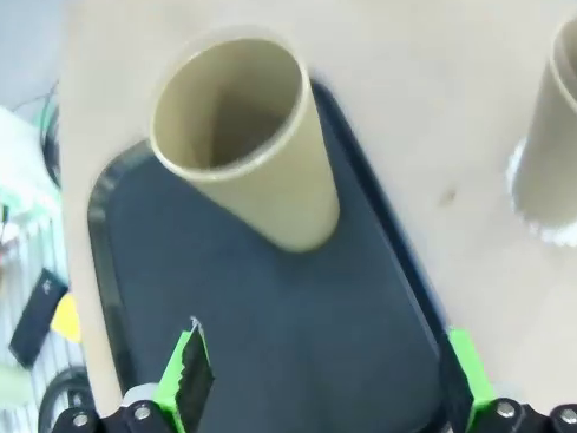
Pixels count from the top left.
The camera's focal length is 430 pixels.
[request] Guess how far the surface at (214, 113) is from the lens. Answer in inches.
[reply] 10.1 in
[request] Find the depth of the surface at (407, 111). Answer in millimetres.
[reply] 353 mm
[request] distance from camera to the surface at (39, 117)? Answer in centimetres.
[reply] 68.6 cm
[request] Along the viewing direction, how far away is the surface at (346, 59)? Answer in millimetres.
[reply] 387 mm
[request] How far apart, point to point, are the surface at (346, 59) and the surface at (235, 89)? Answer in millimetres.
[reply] 178 mm
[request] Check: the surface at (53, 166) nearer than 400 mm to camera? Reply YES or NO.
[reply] NO
